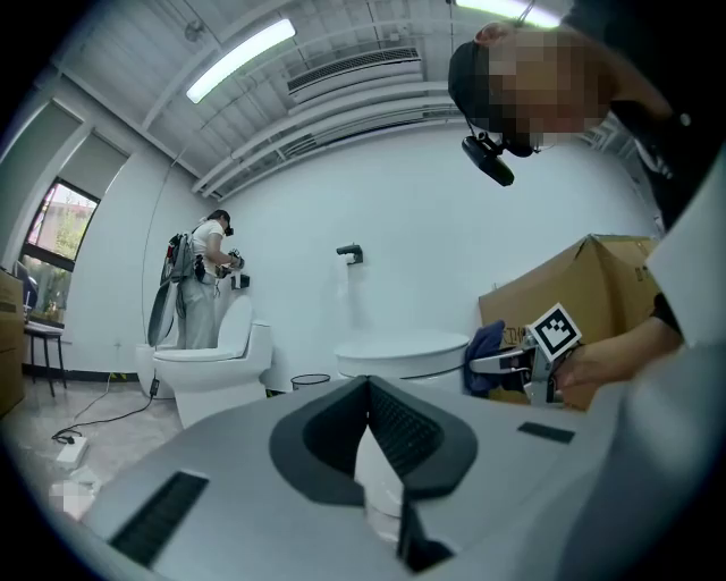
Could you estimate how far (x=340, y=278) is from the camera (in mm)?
1131

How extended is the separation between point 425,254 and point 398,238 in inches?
8.71

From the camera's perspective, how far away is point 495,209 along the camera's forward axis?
40.37 inches

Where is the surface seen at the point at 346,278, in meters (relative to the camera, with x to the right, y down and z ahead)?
(-0.111, -0.084, 1.120)

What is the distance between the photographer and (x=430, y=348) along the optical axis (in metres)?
0.271

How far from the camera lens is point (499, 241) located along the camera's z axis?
97.8 centimetres

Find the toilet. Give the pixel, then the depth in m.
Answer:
(403, 359), 0.259 m

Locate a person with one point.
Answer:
(199, 285)

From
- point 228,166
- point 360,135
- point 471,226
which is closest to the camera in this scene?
point 471,226

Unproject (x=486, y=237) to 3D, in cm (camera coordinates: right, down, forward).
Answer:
(84.7, -37.1, 100.8)

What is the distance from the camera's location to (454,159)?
1.197 metres

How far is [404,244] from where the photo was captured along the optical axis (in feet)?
3.744

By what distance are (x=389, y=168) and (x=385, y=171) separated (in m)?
0.058

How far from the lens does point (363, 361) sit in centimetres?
28.3

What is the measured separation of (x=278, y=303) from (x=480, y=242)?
61.65 inches

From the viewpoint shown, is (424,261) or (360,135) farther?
(360,135)

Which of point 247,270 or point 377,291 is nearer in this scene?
point 377,291

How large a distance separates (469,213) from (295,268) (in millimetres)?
1392

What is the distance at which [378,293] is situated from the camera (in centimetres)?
111.5
